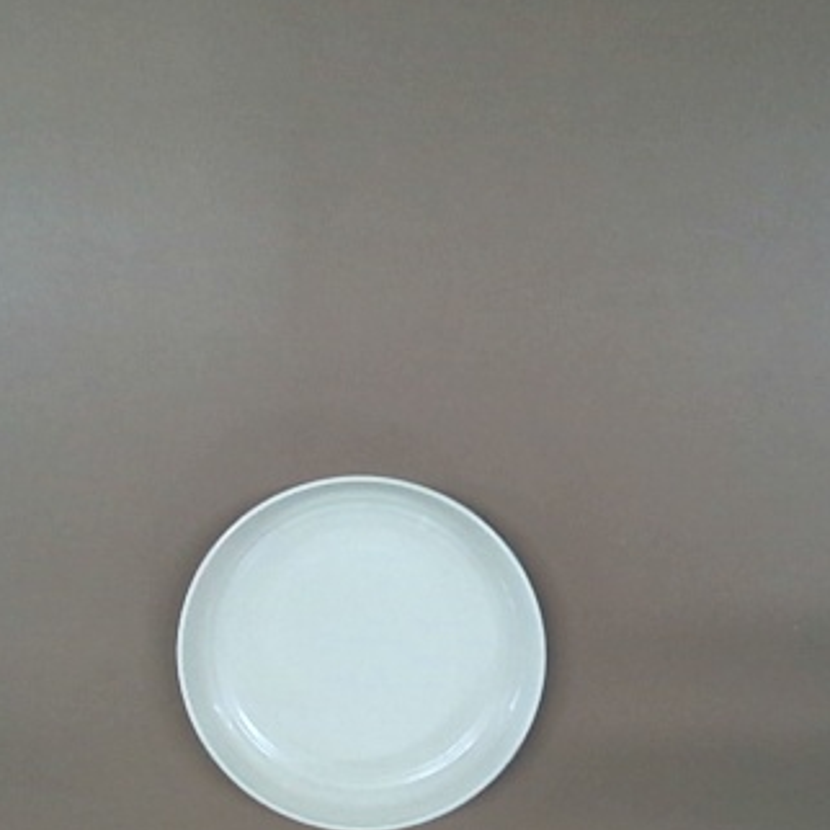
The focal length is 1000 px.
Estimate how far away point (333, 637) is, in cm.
55.6
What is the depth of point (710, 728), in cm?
56.1
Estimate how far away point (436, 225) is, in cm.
52.2
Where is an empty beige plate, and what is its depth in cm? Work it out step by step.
Location: (362, 653)
Edges: (176, 654), (547, 654)
Size in pixels = 547 - 176 = 371 px
True size: about 20.1 cm
Depth = focal length * true size / size in pixels = 1000 * 20.1 / 371 = 54.2 cm
